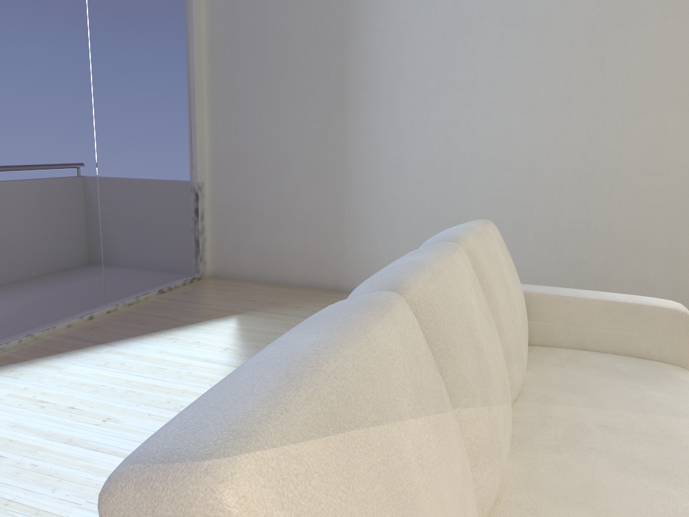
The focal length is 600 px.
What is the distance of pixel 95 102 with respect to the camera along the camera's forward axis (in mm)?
3595

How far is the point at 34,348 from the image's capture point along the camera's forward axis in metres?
3.16

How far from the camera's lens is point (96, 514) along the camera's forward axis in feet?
5.84

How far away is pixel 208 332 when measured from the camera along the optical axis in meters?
3.46

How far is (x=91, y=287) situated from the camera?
370 cm

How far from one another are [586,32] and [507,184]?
1.01 m

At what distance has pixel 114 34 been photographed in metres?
3.70

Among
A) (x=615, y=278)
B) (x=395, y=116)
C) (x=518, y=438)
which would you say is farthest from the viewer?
(x=395, y=116)

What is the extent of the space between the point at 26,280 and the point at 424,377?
2.97 meters

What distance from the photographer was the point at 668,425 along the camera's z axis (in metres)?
1.59

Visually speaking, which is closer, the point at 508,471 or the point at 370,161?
the point at 508,471

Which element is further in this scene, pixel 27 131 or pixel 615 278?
pixel 615 278

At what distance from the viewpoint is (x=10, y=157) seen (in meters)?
3.08

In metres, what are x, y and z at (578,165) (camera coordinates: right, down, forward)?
(1.47, -0.58, 3.75)

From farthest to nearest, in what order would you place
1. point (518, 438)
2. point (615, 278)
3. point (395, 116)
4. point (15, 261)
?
point (395, 116), point (615, 278), point (15, 261), point (518, 438)

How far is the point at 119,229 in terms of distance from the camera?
3.88 metres

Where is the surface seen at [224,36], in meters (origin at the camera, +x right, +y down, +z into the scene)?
(-0.90, -1.66, 4.45)

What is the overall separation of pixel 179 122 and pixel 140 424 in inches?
105

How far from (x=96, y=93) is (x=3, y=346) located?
5.12ft

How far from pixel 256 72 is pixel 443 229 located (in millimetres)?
1803

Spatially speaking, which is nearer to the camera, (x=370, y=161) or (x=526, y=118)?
(x=526, y=118)

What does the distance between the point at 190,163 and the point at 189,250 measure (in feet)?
2.19

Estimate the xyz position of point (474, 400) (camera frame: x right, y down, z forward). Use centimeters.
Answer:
(25, 28, 116)
